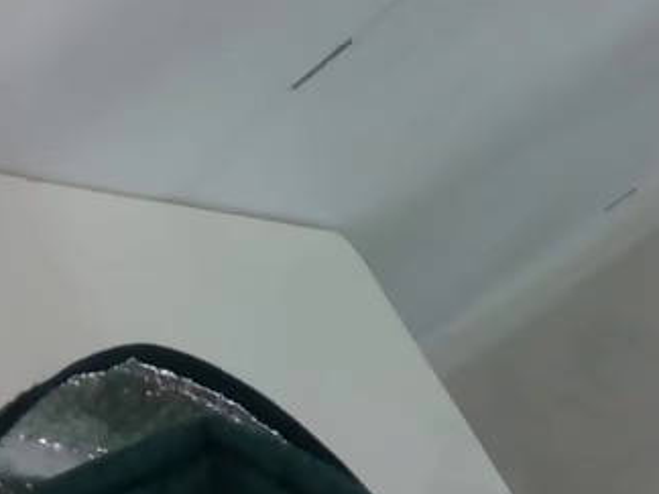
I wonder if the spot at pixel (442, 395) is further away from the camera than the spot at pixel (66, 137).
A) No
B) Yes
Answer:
B) Yes
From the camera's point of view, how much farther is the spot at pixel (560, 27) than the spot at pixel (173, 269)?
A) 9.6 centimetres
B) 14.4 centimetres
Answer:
B) 14.4 centimetres
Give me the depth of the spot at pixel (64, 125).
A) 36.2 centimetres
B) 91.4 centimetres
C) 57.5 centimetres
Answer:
C) 57.5 centimetres
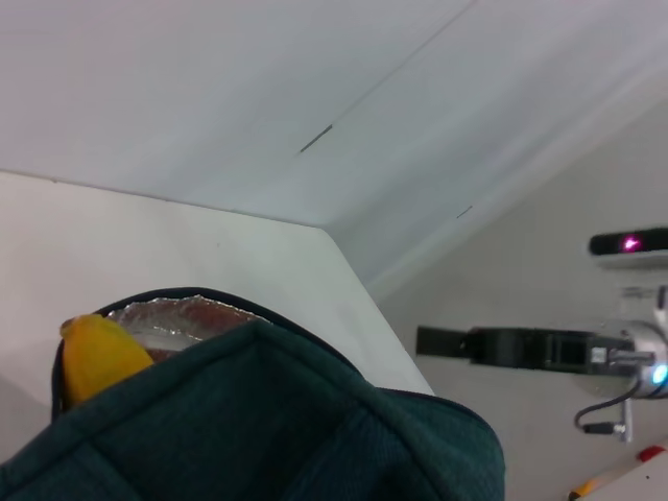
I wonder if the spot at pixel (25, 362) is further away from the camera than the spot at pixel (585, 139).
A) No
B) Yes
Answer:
A) No
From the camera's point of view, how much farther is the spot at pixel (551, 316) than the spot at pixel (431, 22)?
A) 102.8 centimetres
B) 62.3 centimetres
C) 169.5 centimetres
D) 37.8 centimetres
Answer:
A) 102.8 centimetres
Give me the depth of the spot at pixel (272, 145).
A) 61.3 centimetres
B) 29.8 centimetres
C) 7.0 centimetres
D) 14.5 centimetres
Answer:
A) 61.3 centimetres
